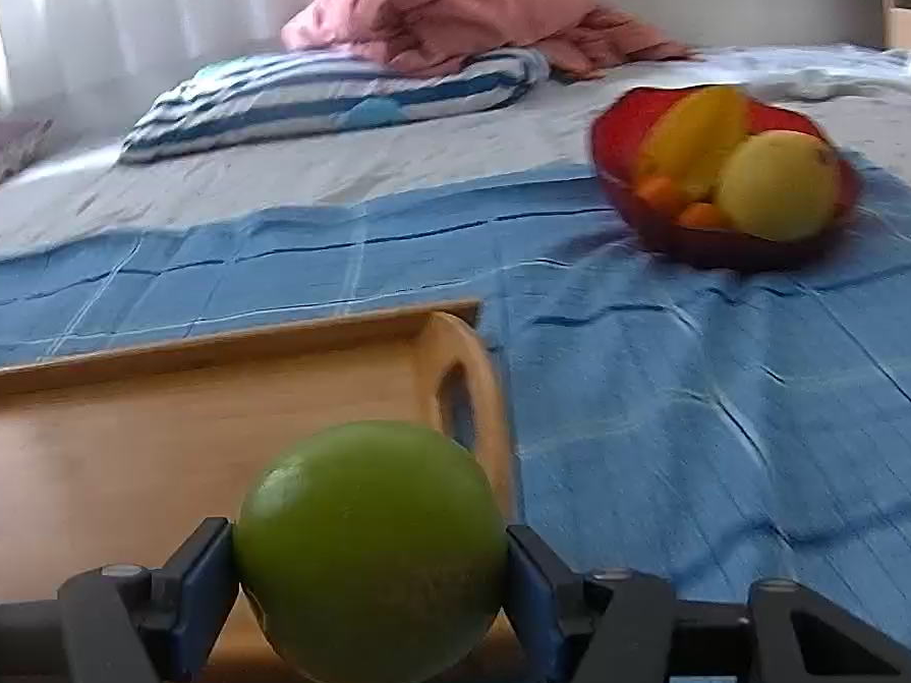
1. Tell me the distance from the viewpoint to the green fruit located at (x=368, y=537). Answer in a sentence.
Seen from the camera, the green fruit located at (x=368, y=537) lies at a depth of 11.4 centimeters.
2. need width of the green fruit located at (x=368, y=537)
Answer in a sentence.
Width-wise, the green fruit located at (x=368, y=537) comes in at 4.4 centimeters.
3. Distance of the green fruit located at (x=368, y=537) relative to the blue checked blanket located at (x=900, y=427)? Answer in a sentence.
Taking depth into account, the blue checked blanket located at (x=900, y=427) and the green fruit located at (x=368, y=537) are 30.8 centimeters apart.
4. In this image, which is closer: the blue checked blanket located at (x=900, y=427) or the wooden tray located at (x=41, y=473)? Answer in a sentence.
Between the blue checked blanket located at (x=900, y=427) and the wooden tray located at (x=41, y=473), the one closer to the camera is the blue checked blanket.
